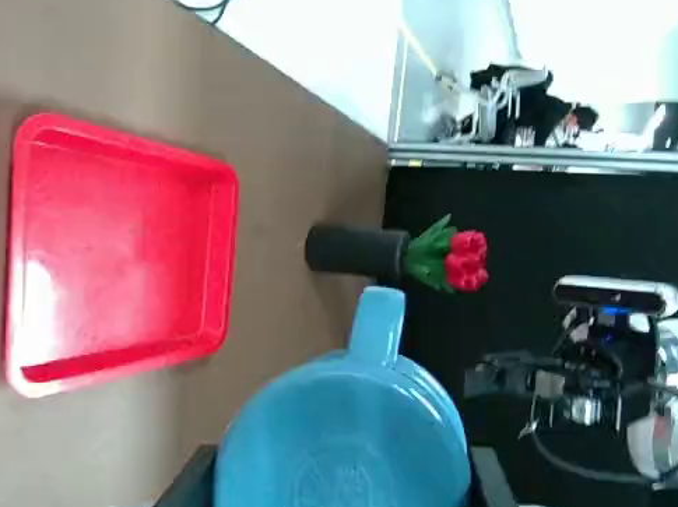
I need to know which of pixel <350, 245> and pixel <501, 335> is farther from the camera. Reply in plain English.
That would be pixel <501, 335>.

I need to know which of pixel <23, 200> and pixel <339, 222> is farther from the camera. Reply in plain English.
That would be pixel <339, 222>.

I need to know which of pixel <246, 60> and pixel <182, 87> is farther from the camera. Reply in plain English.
That would be pixel <246, 60>.

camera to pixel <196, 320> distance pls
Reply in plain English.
I'd estimate 772 millimetres.

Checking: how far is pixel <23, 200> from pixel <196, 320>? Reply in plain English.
That's roughly 311 millimetres.

